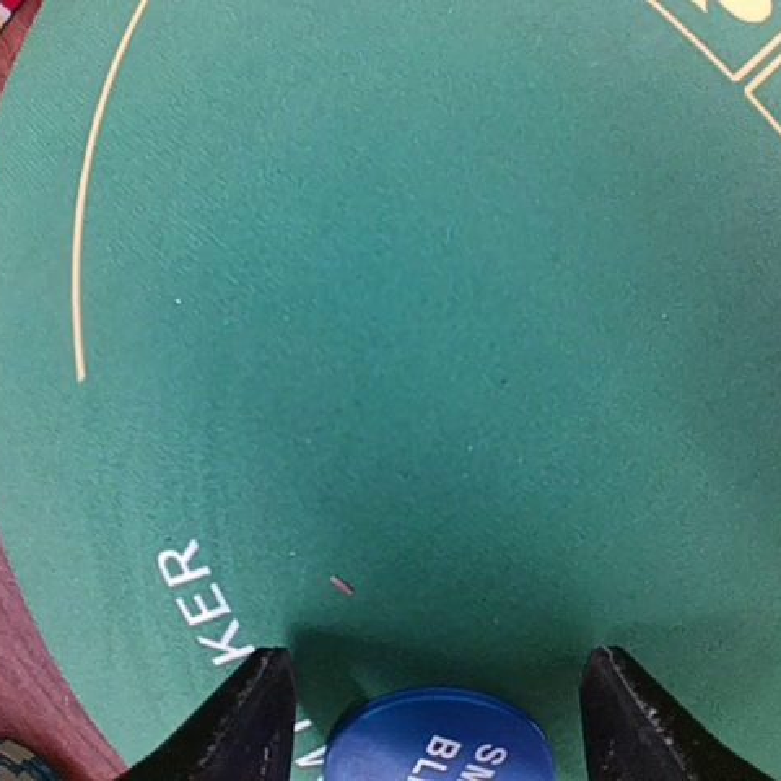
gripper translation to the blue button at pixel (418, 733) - 0.004 m left, then 0.012 m down, then 0.004 m back
